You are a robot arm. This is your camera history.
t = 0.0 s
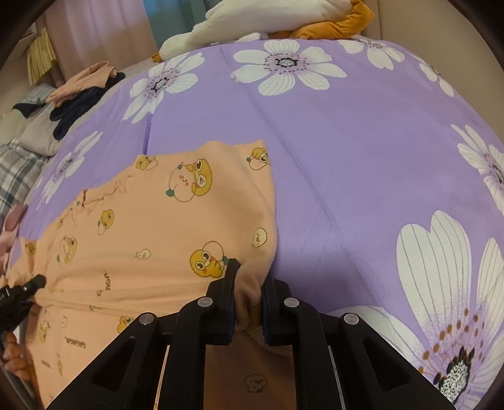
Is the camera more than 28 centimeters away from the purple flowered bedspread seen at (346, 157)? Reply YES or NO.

NO.

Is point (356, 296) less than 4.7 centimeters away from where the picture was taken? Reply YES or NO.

NO.

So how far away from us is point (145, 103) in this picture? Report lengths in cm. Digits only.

33.7

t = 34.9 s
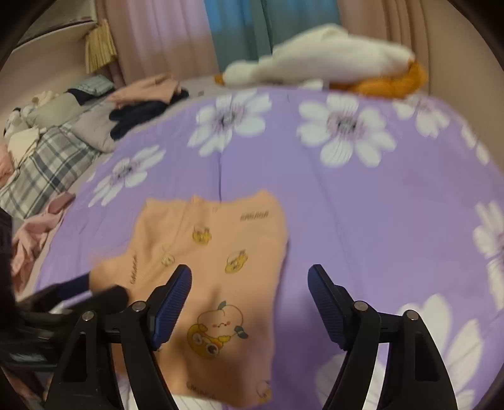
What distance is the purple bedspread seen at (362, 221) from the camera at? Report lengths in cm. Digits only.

22.3

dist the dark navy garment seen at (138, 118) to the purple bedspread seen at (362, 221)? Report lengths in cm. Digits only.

75.0

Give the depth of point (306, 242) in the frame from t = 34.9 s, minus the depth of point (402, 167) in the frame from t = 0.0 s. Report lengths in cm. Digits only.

8.1

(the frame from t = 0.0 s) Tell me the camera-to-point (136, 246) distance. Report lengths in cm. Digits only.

13.0

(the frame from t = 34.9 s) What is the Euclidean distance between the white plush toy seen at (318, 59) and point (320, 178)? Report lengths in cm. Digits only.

39.9

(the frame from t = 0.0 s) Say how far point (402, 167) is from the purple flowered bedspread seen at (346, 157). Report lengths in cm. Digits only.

5.9

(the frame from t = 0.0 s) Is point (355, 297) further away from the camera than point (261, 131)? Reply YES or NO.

NO.

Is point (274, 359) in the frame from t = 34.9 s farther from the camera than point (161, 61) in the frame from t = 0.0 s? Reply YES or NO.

NO.

